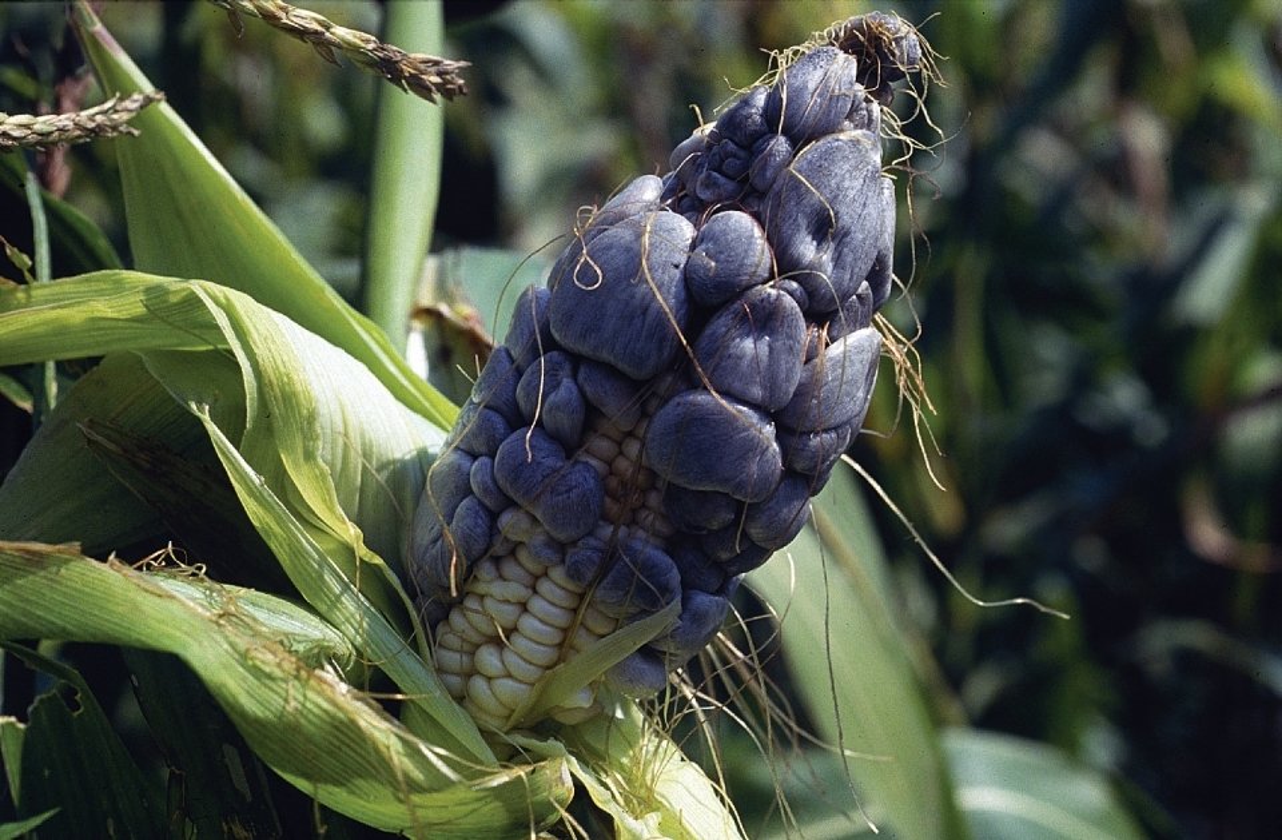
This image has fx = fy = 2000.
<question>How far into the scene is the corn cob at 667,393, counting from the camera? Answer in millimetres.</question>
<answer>Approximately 477 mm</answer>
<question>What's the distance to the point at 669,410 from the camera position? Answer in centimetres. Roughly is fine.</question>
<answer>Approximately 47 cm</answer>
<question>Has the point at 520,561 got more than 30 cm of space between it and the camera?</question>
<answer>Yep</answer>
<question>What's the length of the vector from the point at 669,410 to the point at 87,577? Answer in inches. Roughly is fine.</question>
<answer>Approximately 6 in</answer>
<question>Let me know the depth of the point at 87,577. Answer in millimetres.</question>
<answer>Approximately 467 mm</answer>
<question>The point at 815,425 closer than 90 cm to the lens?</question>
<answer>Yep</answer>
